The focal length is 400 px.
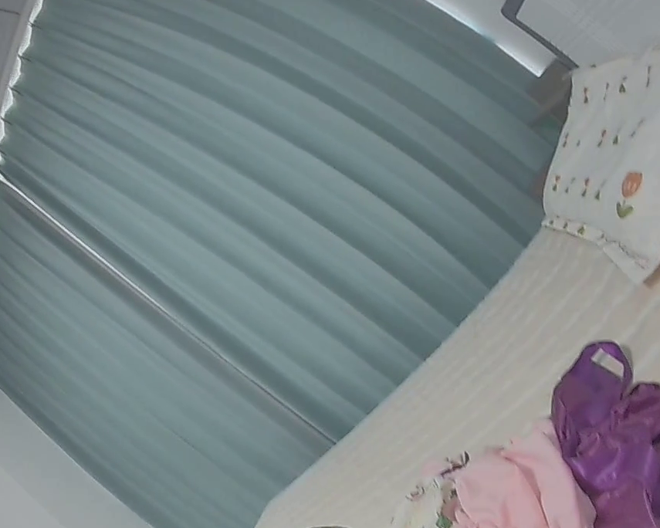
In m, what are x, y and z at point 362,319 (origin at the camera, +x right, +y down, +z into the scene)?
(0.139, 0.227, 1.695)

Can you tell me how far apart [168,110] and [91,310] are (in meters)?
1.168

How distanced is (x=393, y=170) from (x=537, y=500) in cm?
135.5

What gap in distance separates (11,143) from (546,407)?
105.53 inches

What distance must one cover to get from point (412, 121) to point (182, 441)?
200.7cm

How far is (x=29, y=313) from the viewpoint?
6.923 feet

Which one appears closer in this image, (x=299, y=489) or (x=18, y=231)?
(x=299, y=489)

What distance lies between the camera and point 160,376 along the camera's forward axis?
1979 millimetres

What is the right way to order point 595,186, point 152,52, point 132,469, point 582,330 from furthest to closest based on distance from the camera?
point 132,469
point 152,52
point 595,186
point 582,330

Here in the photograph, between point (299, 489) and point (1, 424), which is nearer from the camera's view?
point (299, 489)

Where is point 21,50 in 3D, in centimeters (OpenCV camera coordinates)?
(-158.6, -129.5, 174.0)

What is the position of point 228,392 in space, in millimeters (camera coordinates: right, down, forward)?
(-504, 644, 1910)

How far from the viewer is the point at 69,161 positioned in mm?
1827

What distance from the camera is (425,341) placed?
5.442ft

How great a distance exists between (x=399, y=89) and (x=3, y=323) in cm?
278.8

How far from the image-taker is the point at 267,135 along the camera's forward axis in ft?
5.328

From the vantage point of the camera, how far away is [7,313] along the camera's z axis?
2.161 meters

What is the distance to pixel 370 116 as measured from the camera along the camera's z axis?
154.2cm

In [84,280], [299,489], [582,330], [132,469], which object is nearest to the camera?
[582,330]

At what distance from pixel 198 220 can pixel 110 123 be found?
2.187 feet

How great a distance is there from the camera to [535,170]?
57.78 inches

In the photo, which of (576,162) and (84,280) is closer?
(576,162)

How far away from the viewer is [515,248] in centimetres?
152.8
